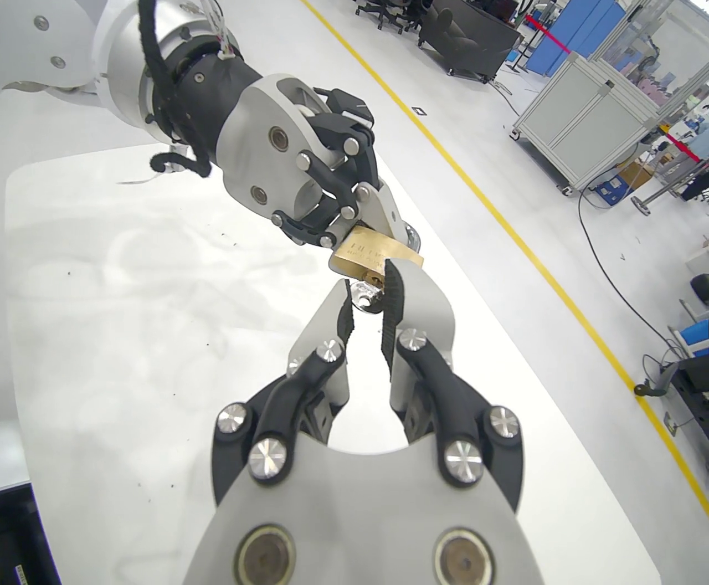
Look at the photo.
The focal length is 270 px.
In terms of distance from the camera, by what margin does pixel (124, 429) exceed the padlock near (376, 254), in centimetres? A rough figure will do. Approximately 8 cm
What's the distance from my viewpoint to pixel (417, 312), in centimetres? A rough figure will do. Approximately 9 cm
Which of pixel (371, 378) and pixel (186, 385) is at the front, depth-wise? Pixel (186, 385)
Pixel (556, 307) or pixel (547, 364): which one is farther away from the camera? Pixel (556, 307)
